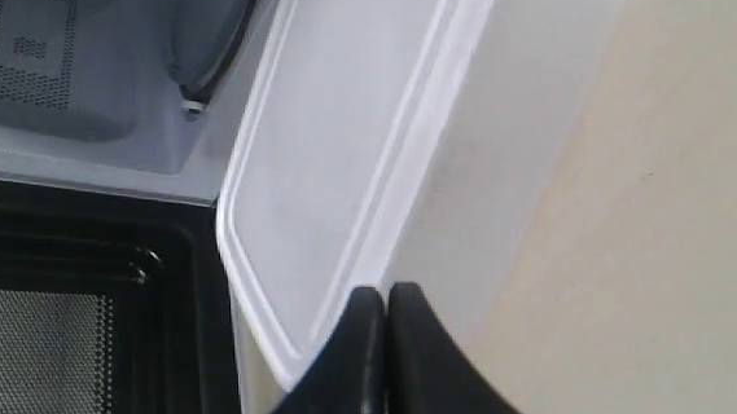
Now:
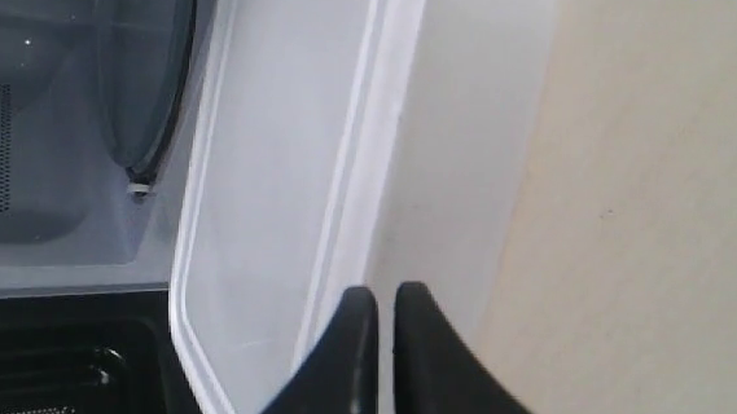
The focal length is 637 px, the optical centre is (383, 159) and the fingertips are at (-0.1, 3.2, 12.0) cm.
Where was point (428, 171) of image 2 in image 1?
[487, 114]
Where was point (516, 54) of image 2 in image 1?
[585, 16]
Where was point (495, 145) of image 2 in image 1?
[551, 100]
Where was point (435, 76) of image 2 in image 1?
[510, 24]
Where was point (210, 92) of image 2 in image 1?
[282, 16]
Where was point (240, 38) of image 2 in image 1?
out of view
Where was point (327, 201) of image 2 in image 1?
[389, 128]
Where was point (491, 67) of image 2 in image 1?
[561, 24]
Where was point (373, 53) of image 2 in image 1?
out of view
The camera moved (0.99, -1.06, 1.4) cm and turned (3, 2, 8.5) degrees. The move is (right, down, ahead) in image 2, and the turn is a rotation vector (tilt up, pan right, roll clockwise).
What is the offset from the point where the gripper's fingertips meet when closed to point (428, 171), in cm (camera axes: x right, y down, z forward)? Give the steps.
In image 1: (487, 114)
Lens distortion: small
Without the rotation = (487, 114) rotated by (-3, -2, -8.5) degrees = (459, 134)
Shift in y = 134 − 171 = -37 px
Pixels from centre = 134 − 159 = -25 px
Depth = (focal length × move down − pixels from centre × move ahead) ÷ shift = (637 × (-1.06) − (-25) × 1.4) ÷ (-37) = (-675.22 − (-35)) ÷ (-37) = -640.22 ÷ (-37) = 17.3 cm
Right of the camera = (x − centre x) × depth ÷ focal length = (428 − 383) × 17.3 ÷ 637 = 1.2 cm
Down from the camera = (y − centre y) × depth ÷ focal length = (171 − 159) × 17.3 ÷ 637 = 0.3 cm
From the fingertips = (right, down, depth) − fingertips = (1.2, 0.3, 17.3) − (-0.1, 3.2, 12.0) = (1.3, -2.9, 5.3) cm
Between the fingers? no
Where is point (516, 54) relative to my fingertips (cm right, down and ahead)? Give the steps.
In image 1: (585, 16)
Lens distortion: small
Without the rotation = (585, 16) rotated by (-3, -2, -8.5) degrees = (538, 26)
Shift in y = 26 − 54 = -28 px
Pixels from centre = 26 − 159 = -133 px
Depth = (focal length × move down − pixels from centre × move ahead) ÷ shift = (637 × (-1.06) − (-133) × 1.4) ÷ (-28) = (-675.22 − (-186.2)) ÷ (-28) = -489.02 ÷ (-28) = 17.5 cm
Right of the camera = (x − centre x) × depth ÷ focal length = (516 − 383) × 17.5 ÷ 637 = 3.7 cm
Down from the camera = (y − centre y) × depth ÷ focal length = (54 − 159) × 17.5 ÷ 637 = -2.9 cm
From the fingertips = (right, down, depth) − fingertips = (3.7, -2.9, 17.5) − (-0.1, 3.2, 12.0) = (3.8, -6.1, 5.5) cm
Between the fingers? no
